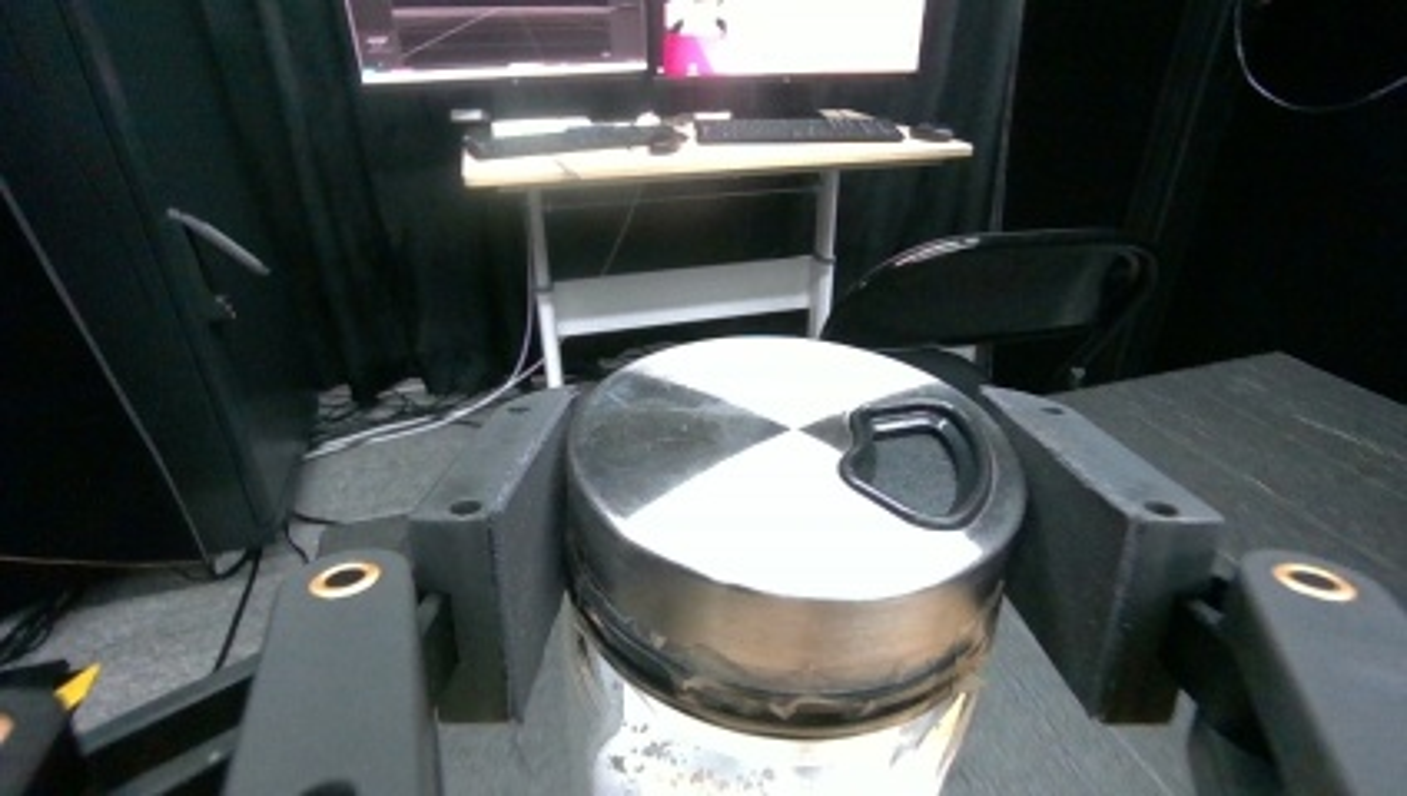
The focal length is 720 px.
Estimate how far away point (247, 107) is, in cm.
156.8
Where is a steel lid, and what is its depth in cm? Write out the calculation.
Position in the image: (798, 489)
Edge pixels: (572, 535), (1013, 535)
Apparent size = 1013 - 572 = 441 px
Actual size ~ 4.6 cm
Distance = focal length * actual size / apparent size = 720 * 4.6 / 441 = 7.5 cm
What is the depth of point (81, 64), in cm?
97.1
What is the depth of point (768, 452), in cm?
8.1
